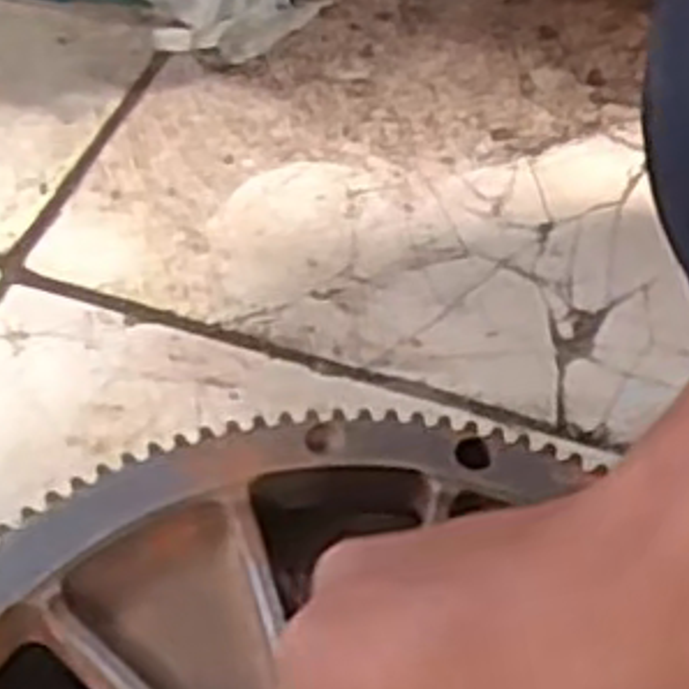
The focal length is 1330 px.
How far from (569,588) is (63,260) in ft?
1.09

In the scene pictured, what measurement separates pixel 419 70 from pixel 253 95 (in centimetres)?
8.7

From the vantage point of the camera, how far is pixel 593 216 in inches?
23.70

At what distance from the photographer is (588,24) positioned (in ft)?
2.29

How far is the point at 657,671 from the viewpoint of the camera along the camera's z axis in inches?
11.73

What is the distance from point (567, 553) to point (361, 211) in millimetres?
312

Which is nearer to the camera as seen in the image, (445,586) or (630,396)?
(445,586)

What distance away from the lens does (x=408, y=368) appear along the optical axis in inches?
21.41

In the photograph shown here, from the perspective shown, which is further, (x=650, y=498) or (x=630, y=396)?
(x=630, y=396)

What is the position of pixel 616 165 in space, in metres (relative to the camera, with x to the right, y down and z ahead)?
(0.128, -0.085, 0.625)

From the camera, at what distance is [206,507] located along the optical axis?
1.450 ft

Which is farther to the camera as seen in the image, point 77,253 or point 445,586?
point 77,253

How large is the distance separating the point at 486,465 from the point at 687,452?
14.6cm

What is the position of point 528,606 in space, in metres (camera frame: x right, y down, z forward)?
(0.040, 0.057, 0.304)

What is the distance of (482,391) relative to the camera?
53.8 cm

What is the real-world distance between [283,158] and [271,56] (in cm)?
7.0

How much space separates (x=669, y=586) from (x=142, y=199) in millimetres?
360

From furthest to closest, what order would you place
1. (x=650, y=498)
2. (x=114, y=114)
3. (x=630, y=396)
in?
(x=114, y=114), (x=630, y=396), (x=650, y=498)

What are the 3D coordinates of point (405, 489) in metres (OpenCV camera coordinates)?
(0.020, 0.047, 0.456)

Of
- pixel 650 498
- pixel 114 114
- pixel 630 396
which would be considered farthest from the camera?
pixel 114 114

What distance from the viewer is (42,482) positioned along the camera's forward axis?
1.642 ft

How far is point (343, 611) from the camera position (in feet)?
1.07

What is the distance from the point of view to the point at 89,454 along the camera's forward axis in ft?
1.68
